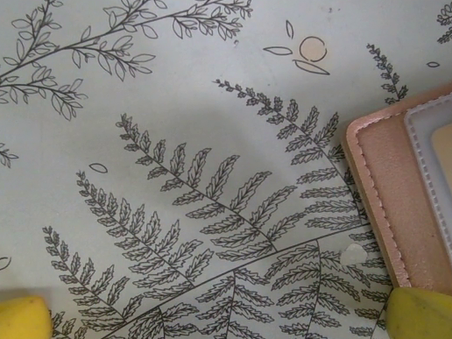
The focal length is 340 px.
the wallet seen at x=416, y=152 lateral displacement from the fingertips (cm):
5.2 right
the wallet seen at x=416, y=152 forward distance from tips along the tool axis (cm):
1.4
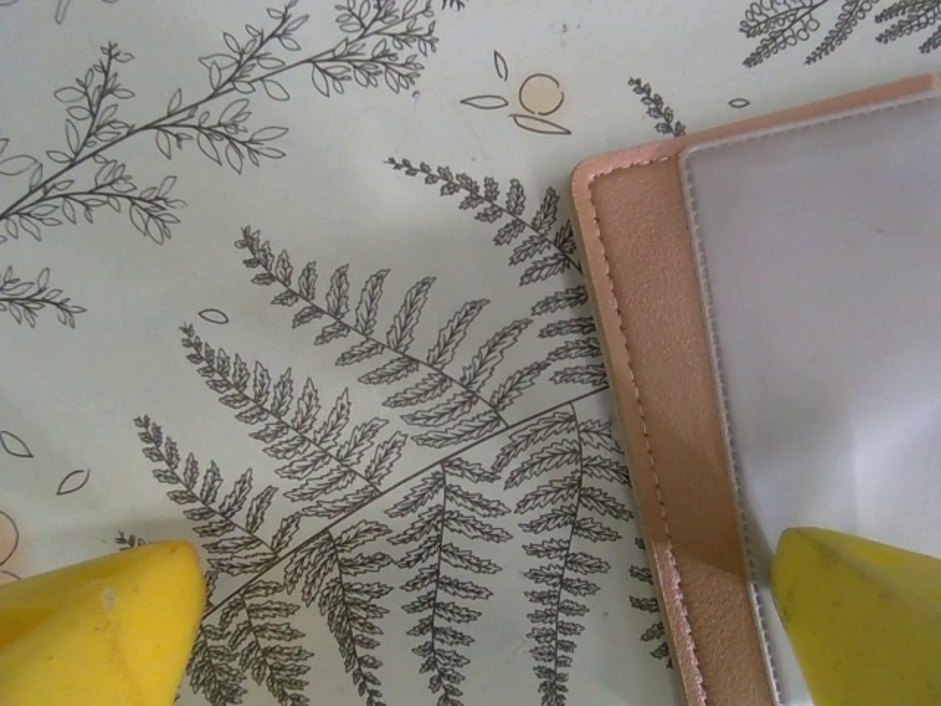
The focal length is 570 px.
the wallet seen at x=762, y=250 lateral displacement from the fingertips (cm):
4.6 right
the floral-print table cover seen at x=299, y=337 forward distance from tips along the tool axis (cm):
2.1
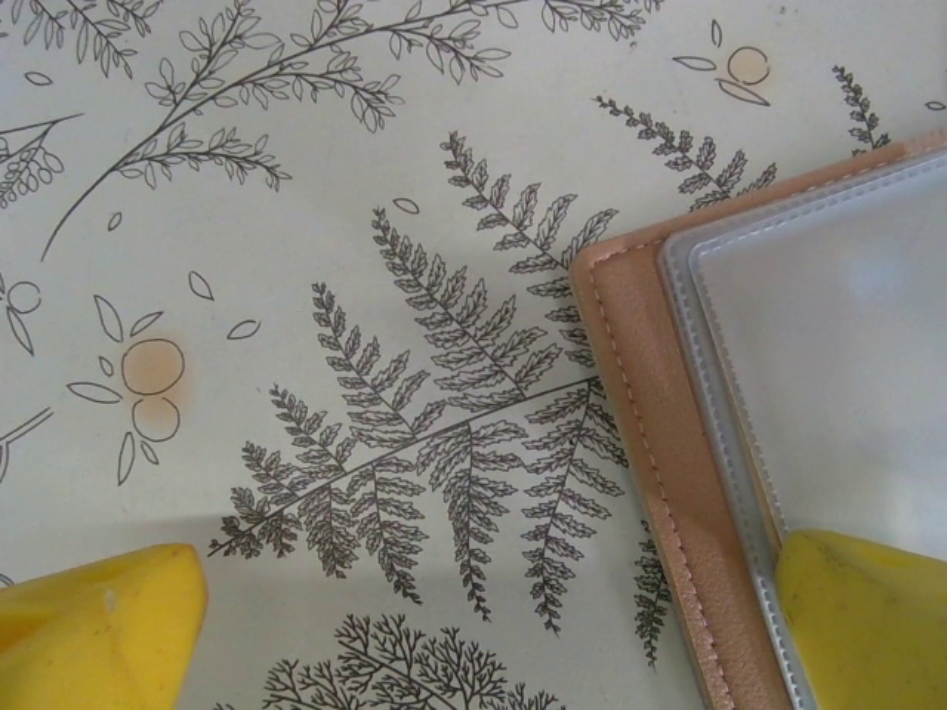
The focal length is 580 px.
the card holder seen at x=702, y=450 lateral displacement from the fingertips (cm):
3.6 right
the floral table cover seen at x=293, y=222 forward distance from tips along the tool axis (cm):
4.1
